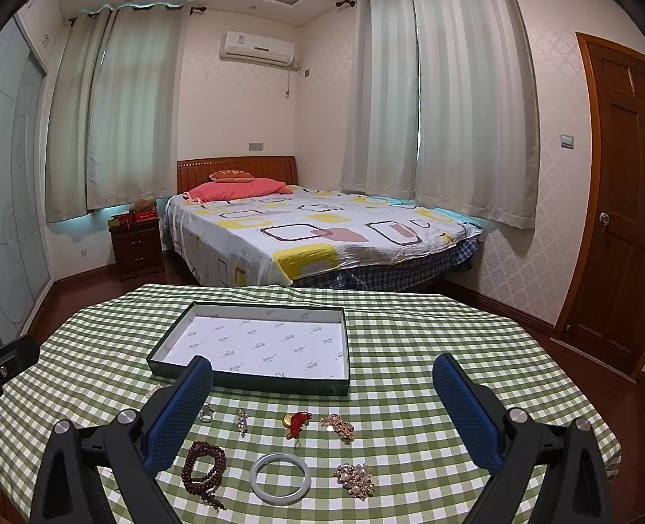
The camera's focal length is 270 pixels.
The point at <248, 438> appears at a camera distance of 11.0 in.
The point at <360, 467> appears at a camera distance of 9.6 in.
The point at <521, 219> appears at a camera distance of 49.7 in.
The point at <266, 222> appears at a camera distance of 45.5 in.
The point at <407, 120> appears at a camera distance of 67.8 in.
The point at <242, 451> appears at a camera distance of 10.2 in.
